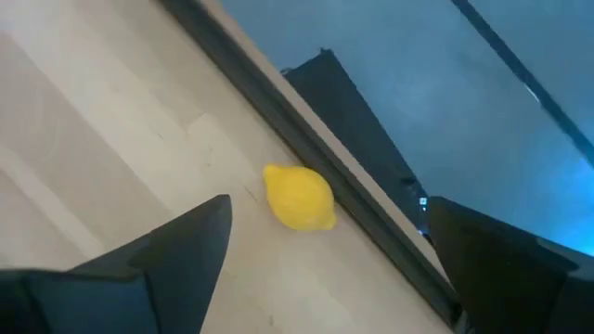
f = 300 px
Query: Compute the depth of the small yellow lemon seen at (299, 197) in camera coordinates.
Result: approx. 20 centimetres
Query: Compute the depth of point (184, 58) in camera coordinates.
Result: approx. 22 centimetres
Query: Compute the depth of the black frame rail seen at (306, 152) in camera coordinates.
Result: approx. 22 centimetres
